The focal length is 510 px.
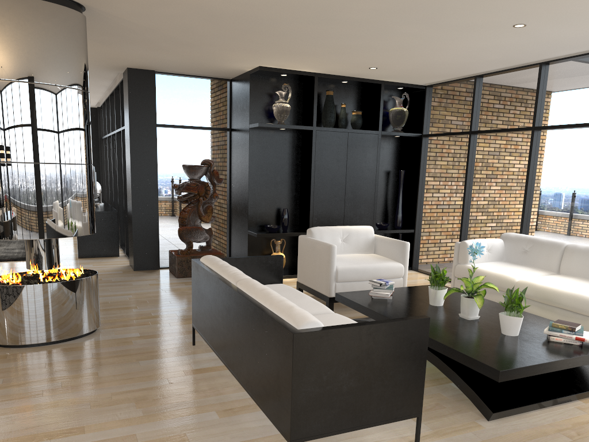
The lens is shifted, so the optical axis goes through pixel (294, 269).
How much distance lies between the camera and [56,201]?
4063 mm

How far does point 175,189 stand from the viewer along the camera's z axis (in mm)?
6815

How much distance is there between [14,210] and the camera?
3.92 meters

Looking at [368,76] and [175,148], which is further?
[175,148]

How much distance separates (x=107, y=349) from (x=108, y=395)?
90 cm

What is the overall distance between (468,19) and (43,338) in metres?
4.35

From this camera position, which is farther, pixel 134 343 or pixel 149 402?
pixel 134 343

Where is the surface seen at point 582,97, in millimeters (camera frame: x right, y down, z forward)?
(2987, -1782, 5259)

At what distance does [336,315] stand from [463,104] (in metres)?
4.57

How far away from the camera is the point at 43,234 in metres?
4.04

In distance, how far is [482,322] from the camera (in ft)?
13.3

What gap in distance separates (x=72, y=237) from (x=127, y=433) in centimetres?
819

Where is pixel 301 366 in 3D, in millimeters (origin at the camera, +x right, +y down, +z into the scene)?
(35, 467, 2441)

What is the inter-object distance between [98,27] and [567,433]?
5029 mm

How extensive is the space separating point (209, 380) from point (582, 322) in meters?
3.19

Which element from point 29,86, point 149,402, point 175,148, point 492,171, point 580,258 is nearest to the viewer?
point 149,402

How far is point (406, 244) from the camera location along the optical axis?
558 cm

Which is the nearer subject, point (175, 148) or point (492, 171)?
point (492, 171)

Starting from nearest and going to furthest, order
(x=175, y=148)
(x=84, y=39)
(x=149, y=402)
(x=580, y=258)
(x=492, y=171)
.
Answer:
1. (x=149, y=402)
2. (x=84, y=39)
3. (x=580, y=258)
4. (x=492, y=171)
5. (x=175, y=148)

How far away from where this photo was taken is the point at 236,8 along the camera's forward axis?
13.2ft

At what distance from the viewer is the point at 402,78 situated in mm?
6870

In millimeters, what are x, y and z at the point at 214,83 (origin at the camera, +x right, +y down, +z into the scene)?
(-1146, -2682, 7306)

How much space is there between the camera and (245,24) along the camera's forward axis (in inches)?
176
